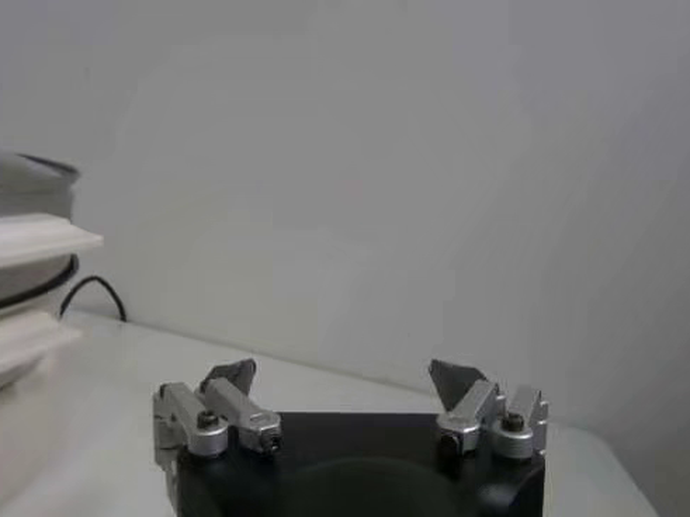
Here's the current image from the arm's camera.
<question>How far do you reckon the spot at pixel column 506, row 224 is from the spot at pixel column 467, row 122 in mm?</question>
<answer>Somewhere around 119 mm.</answer>
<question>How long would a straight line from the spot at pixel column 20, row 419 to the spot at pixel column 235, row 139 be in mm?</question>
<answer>They're about 376 mm apart.</answer>
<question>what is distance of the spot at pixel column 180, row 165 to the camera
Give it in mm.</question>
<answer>The depth is 575 mm.</answer>
